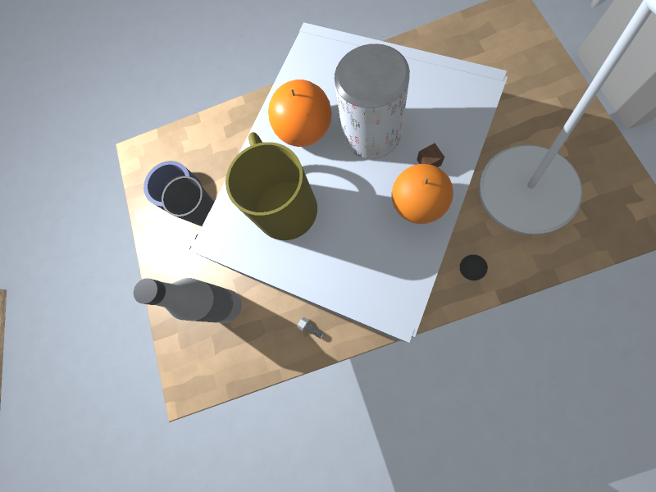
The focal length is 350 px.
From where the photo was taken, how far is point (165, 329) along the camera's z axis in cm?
63.5

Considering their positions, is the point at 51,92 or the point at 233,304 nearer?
the point at 233,304

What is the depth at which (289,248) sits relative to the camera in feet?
1.390

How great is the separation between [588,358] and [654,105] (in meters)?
0.969

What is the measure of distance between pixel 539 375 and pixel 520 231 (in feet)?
3.116

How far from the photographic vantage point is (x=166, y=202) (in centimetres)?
59.3

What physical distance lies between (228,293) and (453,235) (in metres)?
0.398

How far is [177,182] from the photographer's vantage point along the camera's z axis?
23.56 inches

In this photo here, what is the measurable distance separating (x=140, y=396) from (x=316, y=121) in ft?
4.858

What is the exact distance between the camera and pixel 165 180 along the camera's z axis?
0.700 m

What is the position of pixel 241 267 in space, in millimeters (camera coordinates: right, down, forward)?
(-105, 26, 425)

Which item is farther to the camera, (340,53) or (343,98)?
(340,53)

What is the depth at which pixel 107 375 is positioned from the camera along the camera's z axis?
1465 millimetres

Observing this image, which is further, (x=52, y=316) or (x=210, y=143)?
(x=52, y=316)

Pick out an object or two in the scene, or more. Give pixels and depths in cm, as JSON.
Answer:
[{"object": "bottle", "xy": [190, 299], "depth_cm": 47.0}, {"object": "mug", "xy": [271, 188], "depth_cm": 44.2}, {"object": "ball", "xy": [473, 267], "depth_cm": 55.2}, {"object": "cup", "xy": [186, 199], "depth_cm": 64.0}]

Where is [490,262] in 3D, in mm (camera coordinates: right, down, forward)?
(275, 28, 591)

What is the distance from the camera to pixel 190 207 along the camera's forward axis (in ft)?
2.156

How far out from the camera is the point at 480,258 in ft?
1.829
